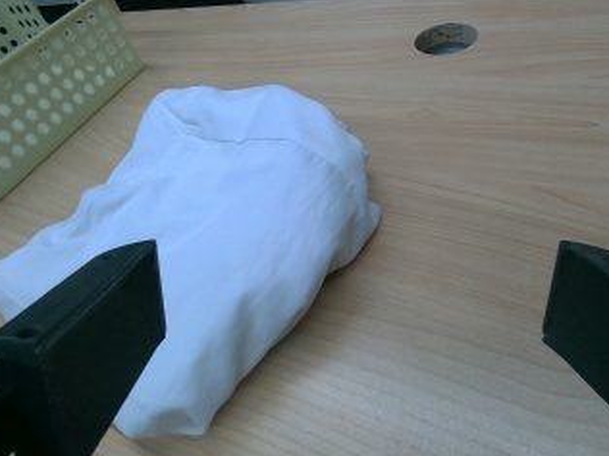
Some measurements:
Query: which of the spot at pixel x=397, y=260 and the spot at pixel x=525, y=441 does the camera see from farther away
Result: The spot at pixel x=397, y=260, by depth.
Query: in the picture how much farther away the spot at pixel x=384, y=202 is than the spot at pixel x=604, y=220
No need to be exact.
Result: It's 46 mm deeper.
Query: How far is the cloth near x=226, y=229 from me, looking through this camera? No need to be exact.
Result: Maybe 208 mm.
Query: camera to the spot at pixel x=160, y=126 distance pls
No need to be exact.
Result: Maybe 294 mm.
